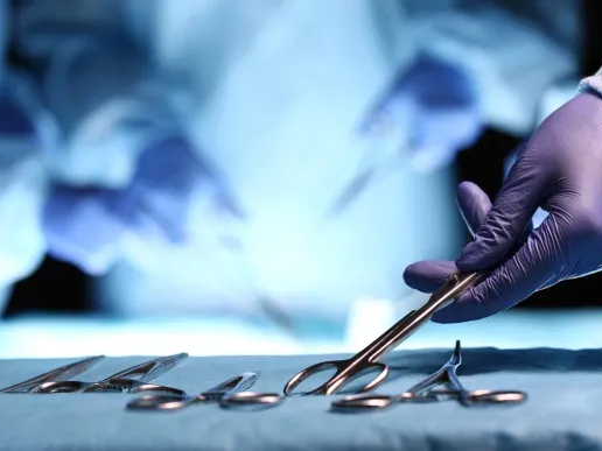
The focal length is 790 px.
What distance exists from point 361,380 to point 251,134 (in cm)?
124

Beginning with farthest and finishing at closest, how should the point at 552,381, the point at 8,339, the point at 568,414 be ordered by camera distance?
the point at 8,339 > the point at 552,381 > the point at 568,414

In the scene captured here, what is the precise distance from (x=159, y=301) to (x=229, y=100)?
0.48m

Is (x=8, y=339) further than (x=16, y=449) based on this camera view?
Yes

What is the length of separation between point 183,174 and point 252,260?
0.25 m

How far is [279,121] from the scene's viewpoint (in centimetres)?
175

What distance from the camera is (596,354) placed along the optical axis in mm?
655

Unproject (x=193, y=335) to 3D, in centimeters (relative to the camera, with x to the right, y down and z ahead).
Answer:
(-21, 22, 155)

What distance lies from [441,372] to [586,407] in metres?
0.12

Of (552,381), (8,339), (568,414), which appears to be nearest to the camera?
(568,414)

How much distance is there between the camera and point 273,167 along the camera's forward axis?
1762mm

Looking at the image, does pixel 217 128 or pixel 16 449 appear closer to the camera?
pixel 16 449

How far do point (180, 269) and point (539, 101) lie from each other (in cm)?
87

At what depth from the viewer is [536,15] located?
1718 millimetres

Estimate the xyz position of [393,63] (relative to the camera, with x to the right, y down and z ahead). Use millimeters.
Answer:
(204, -357, 1734)

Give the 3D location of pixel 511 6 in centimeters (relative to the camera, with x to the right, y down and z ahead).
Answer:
(45, -47, 170)

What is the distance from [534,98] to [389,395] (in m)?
1.34

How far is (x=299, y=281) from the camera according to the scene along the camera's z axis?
5.72 feet

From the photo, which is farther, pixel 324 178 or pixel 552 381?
pixel 324 178

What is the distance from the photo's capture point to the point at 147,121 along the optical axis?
1.76 metres

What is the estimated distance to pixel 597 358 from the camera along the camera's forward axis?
2.10ft

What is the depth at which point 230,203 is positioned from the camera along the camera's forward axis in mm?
1759

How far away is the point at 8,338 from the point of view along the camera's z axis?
5.11ft
